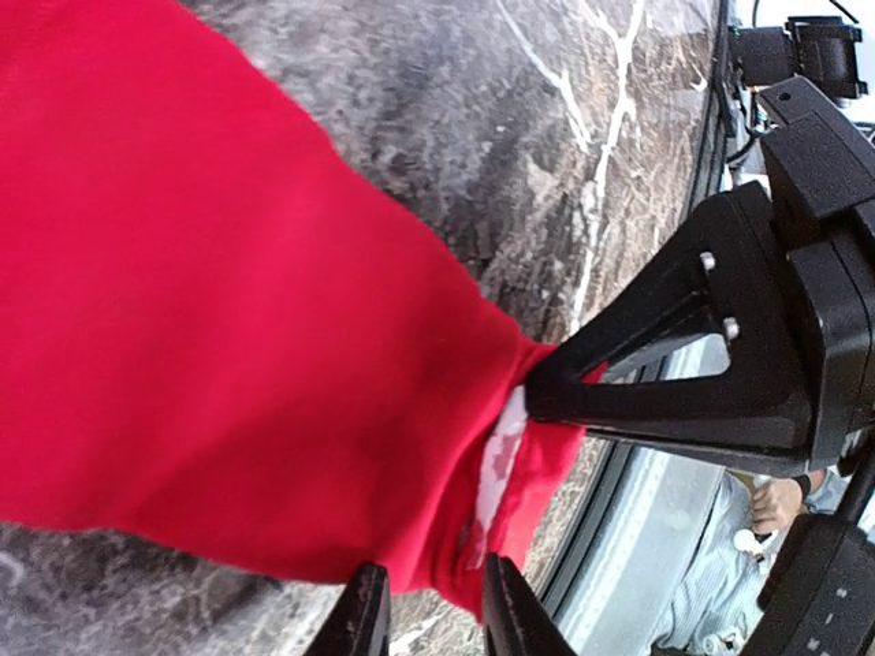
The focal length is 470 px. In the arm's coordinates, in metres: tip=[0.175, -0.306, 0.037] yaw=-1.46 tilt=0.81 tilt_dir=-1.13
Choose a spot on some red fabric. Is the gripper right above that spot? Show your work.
Red fabric: at (260, 376)
Going straight down, the gripper lands at: (387, 543)
Offset right in the picture ≈ -0.024 m
Offset up in the picture ≈ 0.045 m
Picture right, in the arm's axes = (cos(yaw), sin(yaw)) = (cos(-1.46), sin(-1.46)) = (0.111, -0.994)
Picture up, in the arm's axes = (-sin(yaw), cos(yaw)) = (0.994, 0.111)
Move = offset right × picture right + offset up × picture up = -0.024 × (0.111, -0.994) + 0.045 × (0.994, 0.111) = (0.042, 0.029) m
Target = tip + move = (0.175, -0.306) + (0.042, 0.029) = (0.217, -0.277) m
Distance to move = √(0.042² + 0.029²) = 0.051 m
Lined up (within 0.02 m)? 0.051 ≥ 0.02, so no
